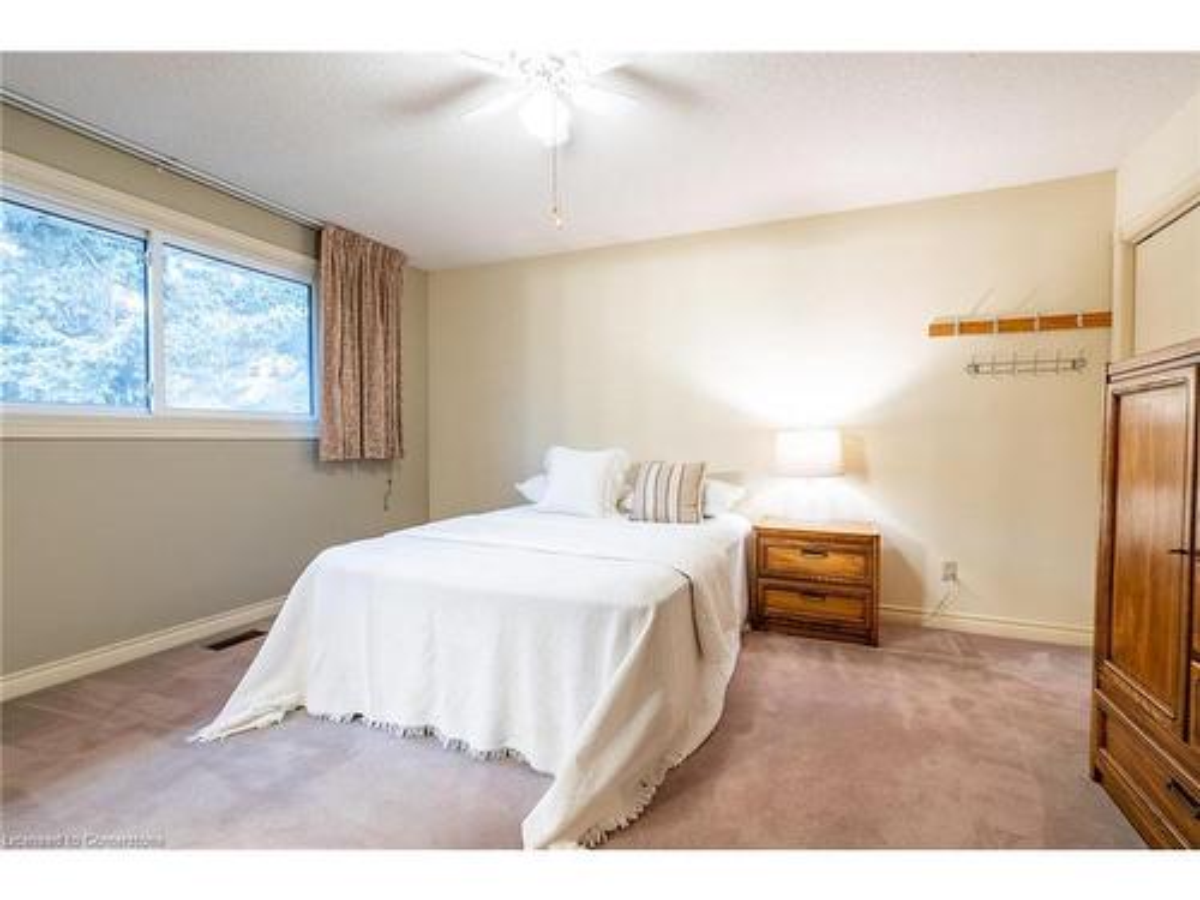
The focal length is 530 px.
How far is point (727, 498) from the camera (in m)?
3.152
